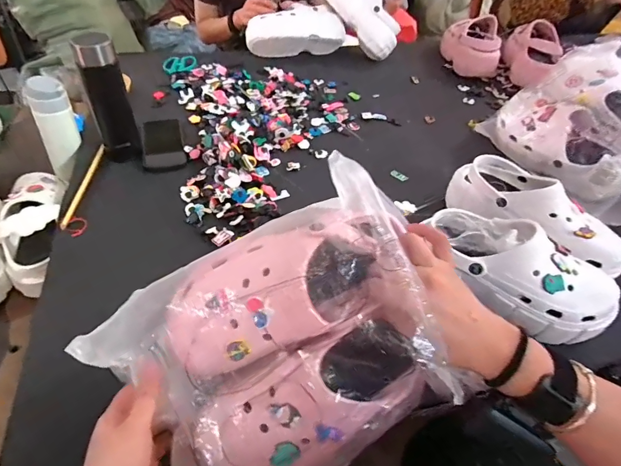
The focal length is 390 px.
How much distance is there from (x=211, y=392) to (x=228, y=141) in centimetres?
48.4

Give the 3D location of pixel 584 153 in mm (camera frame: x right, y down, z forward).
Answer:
(437, -128, 647)

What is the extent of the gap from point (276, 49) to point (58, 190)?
0.652 m

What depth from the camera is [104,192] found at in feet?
2.097

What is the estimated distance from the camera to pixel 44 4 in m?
1.877

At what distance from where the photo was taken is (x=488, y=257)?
0.491 metres

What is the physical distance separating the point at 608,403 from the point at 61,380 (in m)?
0.557

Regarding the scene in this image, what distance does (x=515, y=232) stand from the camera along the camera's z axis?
49.2 centimetres

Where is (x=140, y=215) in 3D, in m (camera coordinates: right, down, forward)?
(-0.279, -0.029, 0.617)

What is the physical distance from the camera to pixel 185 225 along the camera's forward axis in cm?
60.2

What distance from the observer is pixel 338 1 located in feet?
3.266

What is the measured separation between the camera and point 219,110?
0.811 m

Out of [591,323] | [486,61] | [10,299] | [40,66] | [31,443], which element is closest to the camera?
[31,443]

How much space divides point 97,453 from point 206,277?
0.550 ft

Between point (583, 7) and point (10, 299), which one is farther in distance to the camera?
point (583, 7)

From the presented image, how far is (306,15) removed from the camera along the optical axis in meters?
0.983

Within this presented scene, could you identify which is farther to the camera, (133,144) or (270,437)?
(133,144)

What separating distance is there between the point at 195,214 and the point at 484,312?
43.9 cm

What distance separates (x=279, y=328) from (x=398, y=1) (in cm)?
222.0

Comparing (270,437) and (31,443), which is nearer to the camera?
(270,437)

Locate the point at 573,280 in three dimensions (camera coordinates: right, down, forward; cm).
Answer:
(31.5, 5.7, 48.6)

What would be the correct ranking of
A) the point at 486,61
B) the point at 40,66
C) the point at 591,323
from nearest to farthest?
the point at 591,323
the point at 486,61
the point at 40,66

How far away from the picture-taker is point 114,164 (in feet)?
2.217
